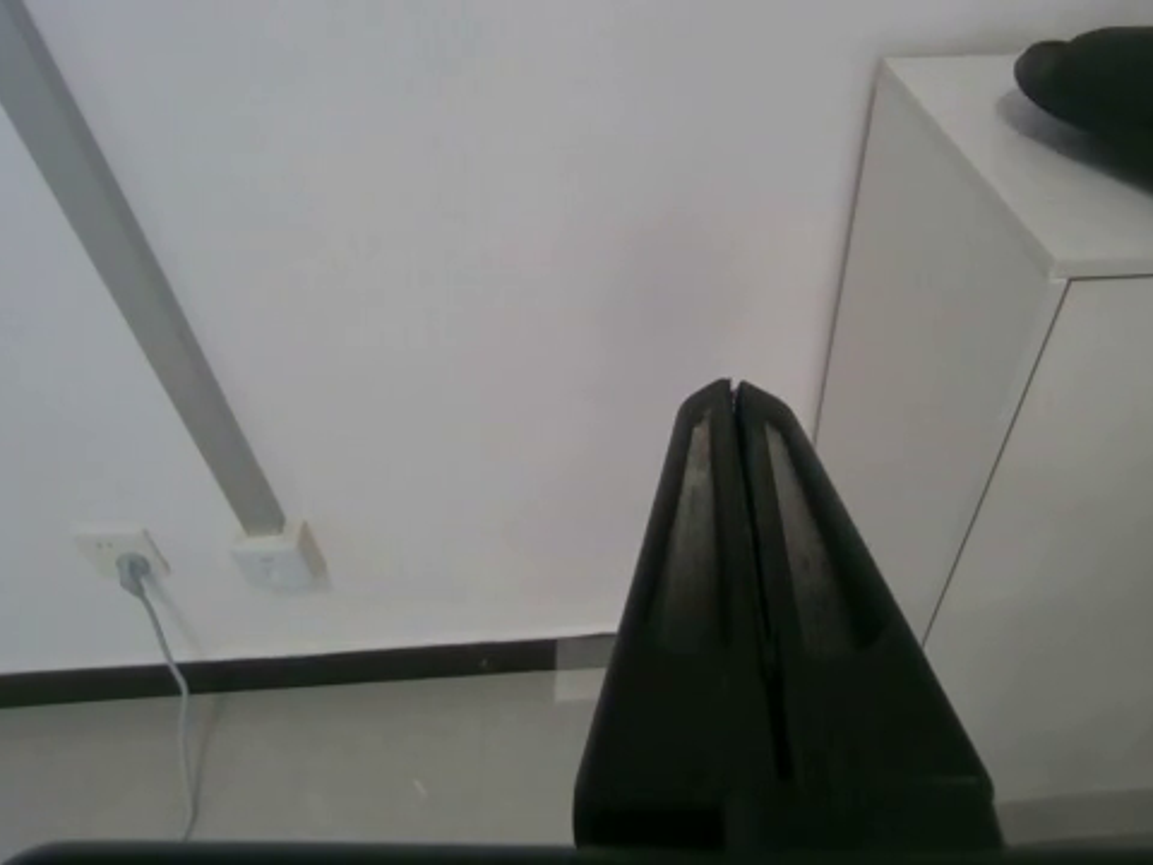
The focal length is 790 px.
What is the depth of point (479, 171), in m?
0.566
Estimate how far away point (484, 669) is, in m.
0.975
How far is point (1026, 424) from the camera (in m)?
0.384
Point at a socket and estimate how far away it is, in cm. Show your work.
Pixel: (104, 541)
Opposite edges: (80, 551), (157, 551)
Size in the image = 157 - 80 = 77 px
Physical size ~ 7.5 cm
Distance = focal length * physical size / size in the image = 790 * 7.5 / 77 = 76.9 cm
